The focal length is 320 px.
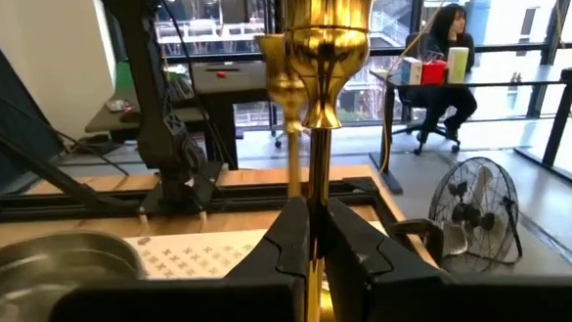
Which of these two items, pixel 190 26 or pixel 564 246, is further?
pixel 190 26

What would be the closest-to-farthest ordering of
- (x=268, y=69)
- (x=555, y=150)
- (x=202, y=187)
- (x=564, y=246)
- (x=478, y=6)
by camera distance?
(x=268, y=69), (x=202, y=187), (x=564, y=246), (x=555, y=150), (x=478, y=6)

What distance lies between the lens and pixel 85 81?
3.057m

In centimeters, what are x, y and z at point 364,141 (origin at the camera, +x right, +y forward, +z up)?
(82.5, 331.8, 20.7)

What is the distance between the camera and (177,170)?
0.570 meters

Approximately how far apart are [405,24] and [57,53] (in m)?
3.566

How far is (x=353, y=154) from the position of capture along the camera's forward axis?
304.0 centimetres

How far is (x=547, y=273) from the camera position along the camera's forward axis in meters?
1.575

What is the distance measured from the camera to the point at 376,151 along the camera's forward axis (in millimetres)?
3059

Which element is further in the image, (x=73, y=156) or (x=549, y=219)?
(x=73, y=156)

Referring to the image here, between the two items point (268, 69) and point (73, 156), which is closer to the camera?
point (268, 69)

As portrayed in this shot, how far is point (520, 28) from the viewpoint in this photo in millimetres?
3491

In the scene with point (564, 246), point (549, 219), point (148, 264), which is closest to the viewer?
point (148, 264)

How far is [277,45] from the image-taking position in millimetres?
133

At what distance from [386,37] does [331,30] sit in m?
3.920

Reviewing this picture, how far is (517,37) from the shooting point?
352.0cm

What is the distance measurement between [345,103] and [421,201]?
170.4 centimetres

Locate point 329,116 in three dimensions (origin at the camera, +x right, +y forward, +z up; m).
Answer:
(0.012, 0.089, 0.012)

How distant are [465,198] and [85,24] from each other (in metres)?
3.393

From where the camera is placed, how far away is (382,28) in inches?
139.61

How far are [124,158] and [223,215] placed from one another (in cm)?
286.8

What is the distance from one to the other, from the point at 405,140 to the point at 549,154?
119.8 centimetres

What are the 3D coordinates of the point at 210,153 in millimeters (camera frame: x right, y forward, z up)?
(-241, 1018, 26)
